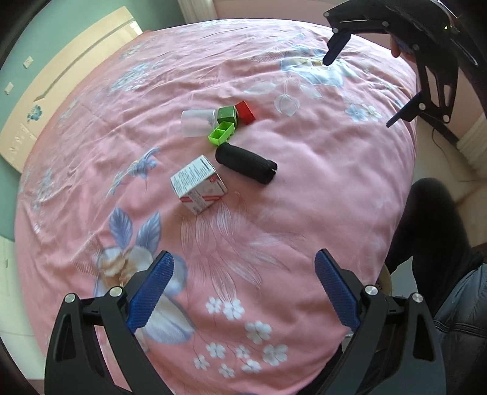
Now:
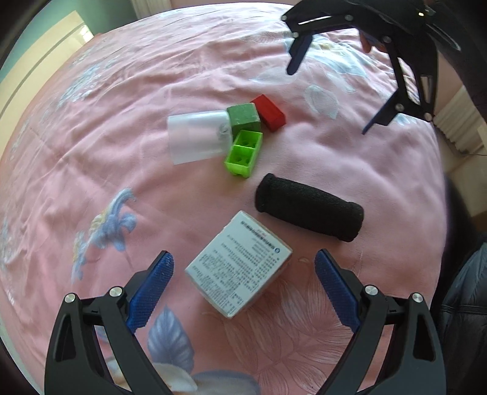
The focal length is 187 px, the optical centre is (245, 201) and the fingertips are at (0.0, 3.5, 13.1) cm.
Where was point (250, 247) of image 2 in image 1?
[199, 169]
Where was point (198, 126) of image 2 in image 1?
[197, 117]
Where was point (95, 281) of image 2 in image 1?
[122, 195]
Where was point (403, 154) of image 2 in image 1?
[346, 142]
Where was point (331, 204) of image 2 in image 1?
[252, 159]
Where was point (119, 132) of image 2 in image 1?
[157, 117]
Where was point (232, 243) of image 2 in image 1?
[193, 167]
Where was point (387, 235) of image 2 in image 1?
[305, 191]
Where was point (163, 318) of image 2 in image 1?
[153, 217]
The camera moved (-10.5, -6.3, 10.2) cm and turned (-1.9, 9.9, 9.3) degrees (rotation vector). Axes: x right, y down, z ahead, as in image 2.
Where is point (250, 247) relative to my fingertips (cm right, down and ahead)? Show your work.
Same point in image 1: (199, 169)
Lens distortion: small
Without the rotation = (199, 169) rotated by (1.9, -9.9, -9.3) degrees = (157, 172)
Disparity in x = 157 - 250 = -93 px
Pixels from centre = 157 - 245 = -88 px
Depth = (focal length * move right - pixels from centre * move ahead) / disparity = (187 * (-10.5) - (-88) * 10.2) / (-93) = (-1963.5 - (-897.6)) / (-93) = -1065.9 / (-93) = 11.5 cm
Right of the camera = (x - centre x) * depth / focal length = (250 - 245) * 11.5 / 187 = 0.3 cm
Down from the camera = (y - centre y) * depth / focal length = (247 - 201) * 11.5 / 187 = 2.8 cm
From the fingertips = (right, down, depth) - fingertips = (0.3, 2.8, 11.5) - (0.0, 3.5, 13.1) = (0.3, -0.7, -1.6) cm
Would closing now pinch that exact spot? maybe
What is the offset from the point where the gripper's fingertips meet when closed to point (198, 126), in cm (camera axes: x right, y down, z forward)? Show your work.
Same point in image 1: (197, 117)
Lens distortion: too large to triangulate
Depth by eye: about 14.9 cm
Right of the camera: about -4.0 cm
Down from the camera: about -6.5 cm
From the fingertips = (right, down, depth) - fingertips = (-4.0, -6.5, 14.9) - (0.0, 3.5, 13.1) = (-4.0, -10.0, 1.8) cm
Would closing now pinch that exact spot? no
